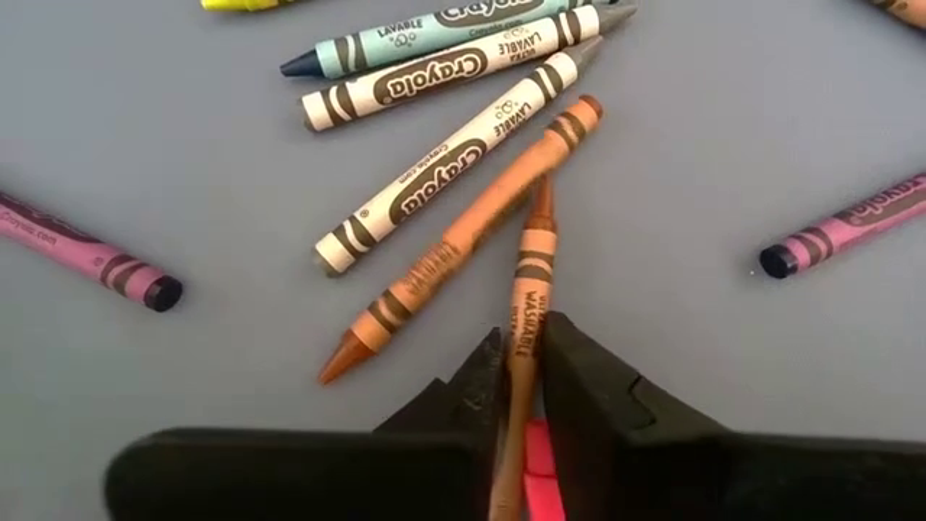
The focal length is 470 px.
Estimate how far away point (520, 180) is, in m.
0.110
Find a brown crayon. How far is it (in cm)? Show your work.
Location: (402, 298)
Edge pixels: (321, 382), (595, 99)
Size in pixels = sqrt((595 - 321)^2 + (382 - 99)^2) = 394 px
Actual size ≈ 9.2 cm
Distance = focal length * actual size / size in pixels = 470 * 9.2 / 394 = 11.0 cm
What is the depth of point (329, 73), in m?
0.115
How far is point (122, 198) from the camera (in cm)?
11.3
